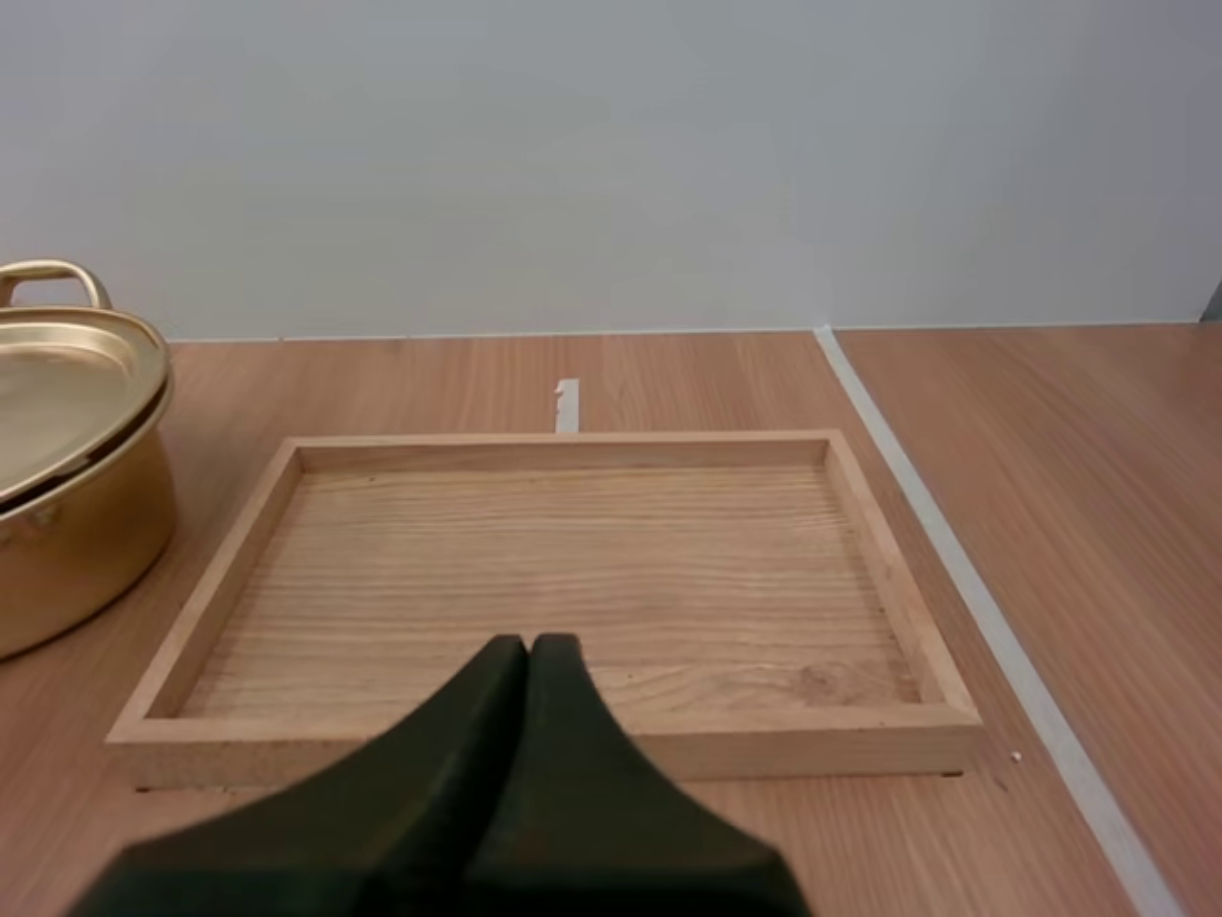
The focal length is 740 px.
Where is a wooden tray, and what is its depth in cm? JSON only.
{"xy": [728, 574], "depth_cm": 29.2}
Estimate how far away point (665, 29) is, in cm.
37.1
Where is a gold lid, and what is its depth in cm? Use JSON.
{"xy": [83, 371], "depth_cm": 29.7}
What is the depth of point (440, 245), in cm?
44.0
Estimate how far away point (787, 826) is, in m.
0.218
